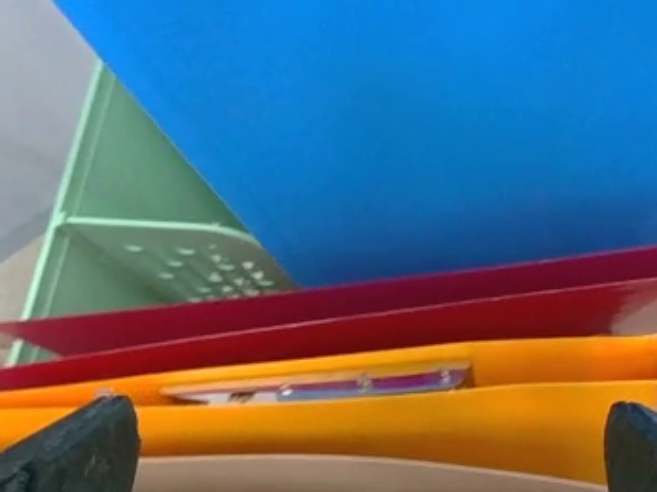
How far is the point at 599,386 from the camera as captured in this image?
0.694 ft

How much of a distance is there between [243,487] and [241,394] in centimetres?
3.8

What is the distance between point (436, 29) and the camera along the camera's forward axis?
0.208m

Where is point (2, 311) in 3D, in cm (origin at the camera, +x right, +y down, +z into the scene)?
(-26.2, 5.3, 66.6)

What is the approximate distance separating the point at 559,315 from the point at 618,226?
51mm

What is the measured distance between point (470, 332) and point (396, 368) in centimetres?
2.4

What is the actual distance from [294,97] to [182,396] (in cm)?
9.4

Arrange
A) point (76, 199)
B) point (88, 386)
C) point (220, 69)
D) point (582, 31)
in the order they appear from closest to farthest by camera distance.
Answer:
point (582, 31)
point (220, 69)
point (88, 386)
point (76, 199)

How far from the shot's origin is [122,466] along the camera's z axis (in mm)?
141

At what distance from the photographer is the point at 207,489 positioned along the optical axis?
0.864ft

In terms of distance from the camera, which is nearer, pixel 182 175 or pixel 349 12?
pixel 349 12

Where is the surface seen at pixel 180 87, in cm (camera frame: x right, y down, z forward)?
(-4.1, -4.3, 23.3)

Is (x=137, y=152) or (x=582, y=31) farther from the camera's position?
(x=137, y=152)

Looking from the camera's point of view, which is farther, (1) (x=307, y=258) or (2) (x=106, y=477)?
(1) (x=307, y=258)

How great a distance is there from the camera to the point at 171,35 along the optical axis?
0.708ft

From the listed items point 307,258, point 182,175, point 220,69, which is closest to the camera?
point 220,69

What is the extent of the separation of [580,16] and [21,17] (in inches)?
18.52

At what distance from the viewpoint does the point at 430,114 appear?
9.17 inches

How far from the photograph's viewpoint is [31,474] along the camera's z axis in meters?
0.105

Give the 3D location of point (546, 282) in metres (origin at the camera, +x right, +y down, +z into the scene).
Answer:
(0.064, 0.011, 0.237)

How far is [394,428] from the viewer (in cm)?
23.1

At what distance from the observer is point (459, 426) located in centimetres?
22.8

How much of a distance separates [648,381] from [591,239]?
72mm
